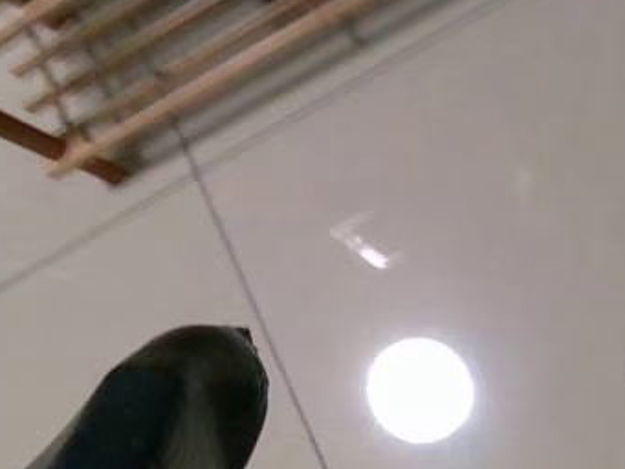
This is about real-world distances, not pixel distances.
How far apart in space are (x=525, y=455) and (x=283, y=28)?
47.5 centimetres

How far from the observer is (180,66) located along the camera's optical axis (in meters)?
0.797

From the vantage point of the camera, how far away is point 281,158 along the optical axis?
0.811m

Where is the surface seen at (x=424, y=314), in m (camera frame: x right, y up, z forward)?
(0.112, -0.080, 0.732)

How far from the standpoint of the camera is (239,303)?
80.3cm

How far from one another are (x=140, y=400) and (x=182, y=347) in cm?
1.3

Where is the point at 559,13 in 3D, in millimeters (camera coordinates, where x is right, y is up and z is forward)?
(250, 224, 741)

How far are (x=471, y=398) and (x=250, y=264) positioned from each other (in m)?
0.273

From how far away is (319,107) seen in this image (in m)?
0.803

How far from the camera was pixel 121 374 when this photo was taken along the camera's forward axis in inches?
3.10

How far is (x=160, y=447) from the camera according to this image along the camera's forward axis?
6.8 centimetres

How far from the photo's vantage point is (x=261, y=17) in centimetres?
78.8

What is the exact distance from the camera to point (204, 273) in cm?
82.1

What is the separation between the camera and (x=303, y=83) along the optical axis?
0.812 m

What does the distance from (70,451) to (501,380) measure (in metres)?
0.667

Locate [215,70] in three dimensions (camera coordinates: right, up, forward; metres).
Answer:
(-0.097, 0.166, 0.781)

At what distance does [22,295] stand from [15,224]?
0.085 metres
